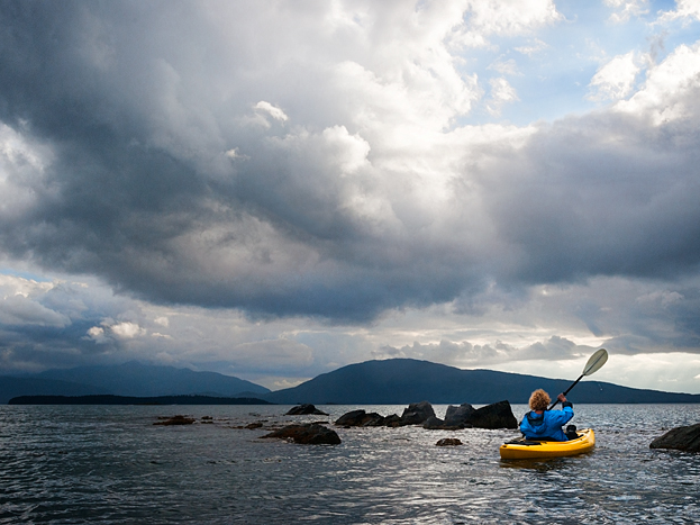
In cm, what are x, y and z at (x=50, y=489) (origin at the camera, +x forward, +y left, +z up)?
(1773, 1053, -800)

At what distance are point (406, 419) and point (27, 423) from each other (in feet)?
173

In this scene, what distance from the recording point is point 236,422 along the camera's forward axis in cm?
7948

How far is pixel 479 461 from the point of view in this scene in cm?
2476

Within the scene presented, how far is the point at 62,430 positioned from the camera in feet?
181

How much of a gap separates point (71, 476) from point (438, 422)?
150 ft

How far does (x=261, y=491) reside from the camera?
55.3 ft

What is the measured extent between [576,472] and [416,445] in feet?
51.6

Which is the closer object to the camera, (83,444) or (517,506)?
(517,506)

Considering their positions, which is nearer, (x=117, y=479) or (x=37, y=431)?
(x=117, y=479)

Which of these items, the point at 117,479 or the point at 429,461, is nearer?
the point at 117,479

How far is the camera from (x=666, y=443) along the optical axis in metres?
30.7

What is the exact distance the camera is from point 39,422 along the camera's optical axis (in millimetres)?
74664

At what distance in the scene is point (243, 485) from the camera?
18338 mm

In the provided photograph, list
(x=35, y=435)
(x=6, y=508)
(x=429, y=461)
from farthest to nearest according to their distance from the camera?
(x=35, y=435)
(x=429, y=461)
(x=6, y=508)

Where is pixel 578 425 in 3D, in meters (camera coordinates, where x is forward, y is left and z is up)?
(64.57, -29.98, -21.49)

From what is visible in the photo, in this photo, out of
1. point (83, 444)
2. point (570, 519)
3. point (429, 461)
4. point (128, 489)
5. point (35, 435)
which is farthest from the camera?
point (35, 435)

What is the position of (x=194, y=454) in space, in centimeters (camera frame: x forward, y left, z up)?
(2937, 906, -1131)

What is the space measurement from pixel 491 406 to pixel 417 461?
114ft

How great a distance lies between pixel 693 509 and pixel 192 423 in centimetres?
6904

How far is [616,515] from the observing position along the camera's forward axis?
13.0 meters

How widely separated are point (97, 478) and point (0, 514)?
22.6 ft

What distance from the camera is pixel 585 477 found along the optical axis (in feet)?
63.7
